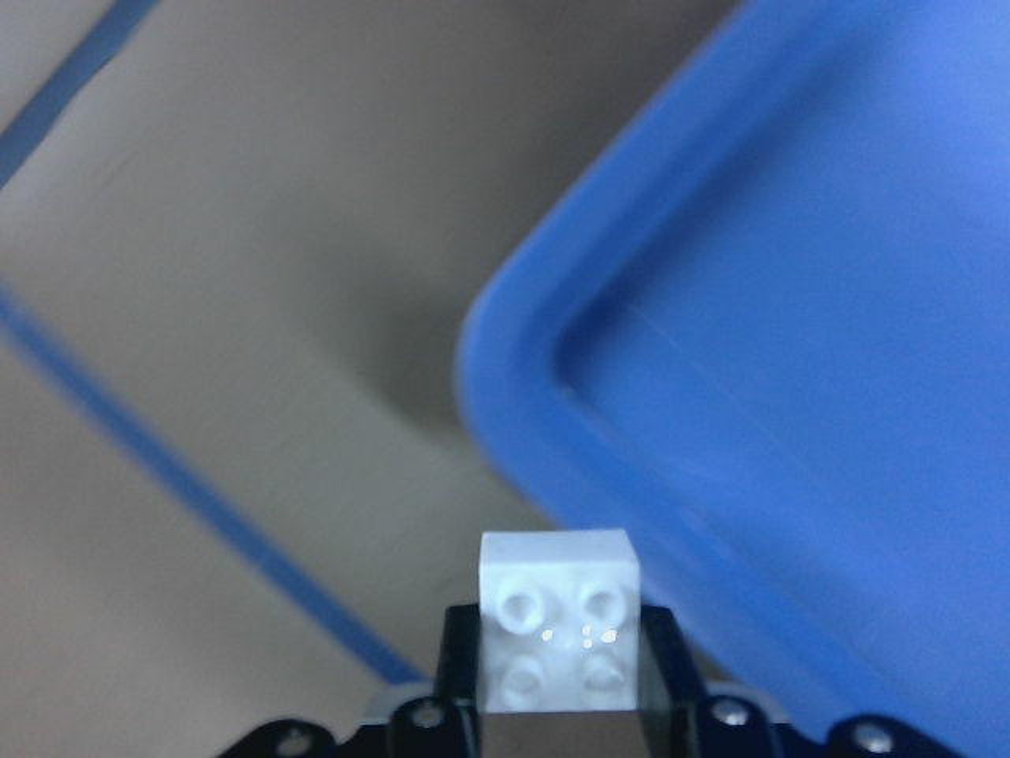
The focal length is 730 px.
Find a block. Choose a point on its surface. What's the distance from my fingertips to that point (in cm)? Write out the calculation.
Where the fingertips would meet: pixel (565, 644), depth ≈ 16.0 cm
Block: pixel (559, 591), depth ≈ 14.0 cm
Forward = object depth - fingertip depth = 14.0 - 16.0 = -2.0 cm
Right of the fingertips ≈ -0.3 cm
Down from the fingertips ≈ -1.7 cm
Distance = sqrt(forward^2 + right^2 + down^2) = sqrt((-2.0)^2 + (-0.3)^2 + (-1.7)^2) = 2.6 cm
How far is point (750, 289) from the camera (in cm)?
21.8
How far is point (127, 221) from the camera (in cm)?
22.1
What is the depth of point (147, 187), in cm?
21.9
